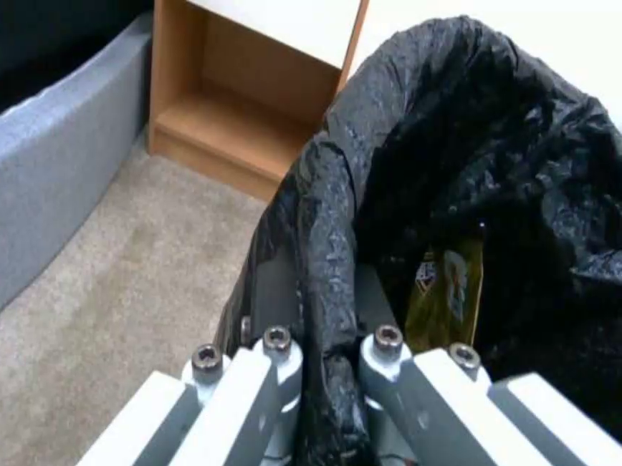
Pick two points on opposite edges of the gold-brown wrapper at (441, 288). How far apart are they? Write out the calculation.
Physical size ~ 3.9 cm
Edge pixels: (413, 285), (480, 293)
Size in pixels = sqrt((480 - 413)**2 + (293 - 285)**2) = 67 px
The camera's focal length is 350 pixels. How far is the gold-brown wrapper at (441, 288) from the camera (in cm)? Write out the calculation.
Distance = focal length * physical size / size in pixels = 350 * 3.9 / 67 = 20.4 cm
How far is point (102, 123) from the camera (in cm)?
62.4
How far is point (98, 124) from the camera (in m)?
0.61
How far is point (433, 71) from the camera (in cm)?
14.7
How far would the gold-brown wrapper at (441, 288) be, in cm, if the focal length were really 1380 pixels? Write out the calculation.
Distance = focal length * physical size / size in pixels = 1380 * 3.9 / 67 = 80.3 cm
